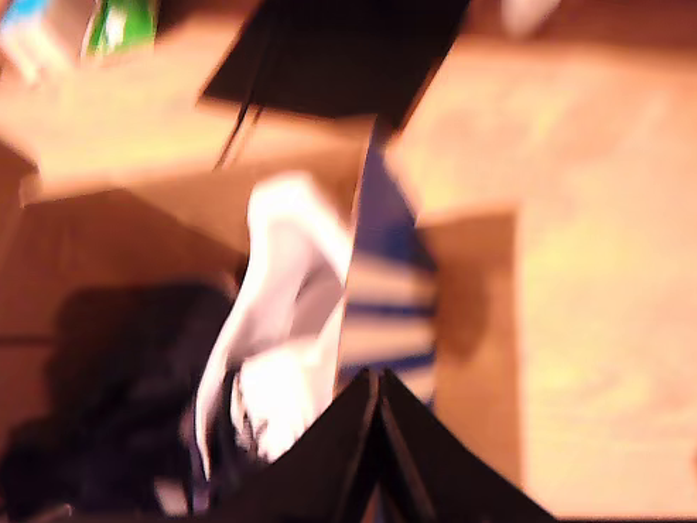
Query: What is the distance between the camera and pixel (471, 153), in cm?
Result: 39.5 cm.
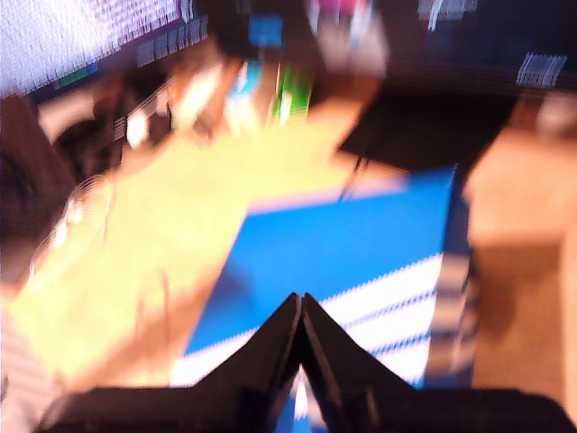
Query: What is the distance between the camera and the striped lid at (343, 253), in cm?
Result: 29.7 cm.
